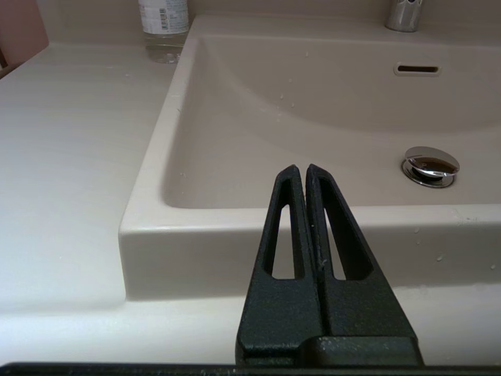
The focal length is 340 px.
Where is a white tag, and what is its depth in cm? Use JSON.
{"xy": [164, 24], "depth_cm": 45.7}
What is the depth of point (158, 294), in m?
0.202
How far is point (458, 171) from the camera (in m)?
0.442
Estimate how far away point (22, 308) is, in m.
0.203
